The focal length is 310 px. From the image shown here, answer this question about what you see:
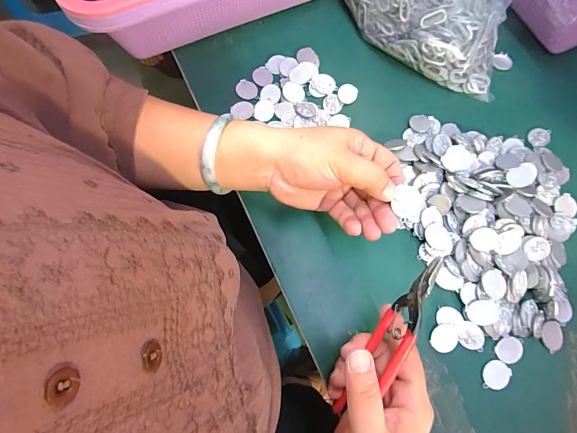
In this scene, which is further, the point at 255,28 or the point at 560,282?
the point at 255,28

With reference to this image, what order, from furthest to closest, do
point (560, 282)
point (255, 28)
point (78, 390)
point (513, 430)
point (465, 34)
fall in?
point (255, 28), point (465, 34), point (560, 282), point (513, 430), point (78, 390)

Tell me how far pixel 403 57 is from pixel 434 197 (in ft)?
0.549

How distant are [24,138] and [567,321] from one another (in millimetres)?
437

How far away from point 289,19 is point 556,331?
0.434 meters

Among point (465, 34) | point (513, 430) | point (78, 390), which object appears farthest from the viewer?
point (465, 34)

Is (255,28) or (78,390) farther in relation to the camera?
(255,28)

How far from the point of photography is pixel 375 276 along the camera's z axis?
11.87 inches

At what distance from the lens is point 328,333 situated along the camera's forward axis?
28.8 centimetres

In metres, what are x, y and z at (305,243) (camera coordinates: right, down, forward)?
(0.017, 0.027, 0.313)

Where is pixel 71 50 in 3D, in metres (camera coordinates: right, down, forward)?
(-0.165, -0.126, 0.238)

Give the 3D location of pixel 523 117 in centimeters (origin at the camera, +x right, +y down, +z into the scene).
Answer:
(26.7, -11.2, 35.7)

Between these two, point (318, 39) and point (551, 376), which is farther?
point (318, 39)

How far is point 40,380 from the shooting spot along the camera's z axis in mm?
116

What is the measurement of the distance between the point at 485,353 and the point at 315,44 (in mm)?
366

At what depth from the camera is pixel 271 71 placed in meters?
0.360

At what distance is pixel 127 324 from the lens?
0.471 ft

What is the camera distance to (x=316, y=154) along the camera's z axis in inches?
8.97

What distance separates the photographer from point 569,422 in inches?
10.57

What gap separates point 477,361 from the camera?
281 millimetres

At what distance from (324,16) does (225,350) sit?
382 millimetres

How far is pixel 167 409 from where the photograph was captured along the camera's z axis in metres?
0.149

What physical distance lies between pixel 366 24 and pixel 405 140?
15.2 centimetres
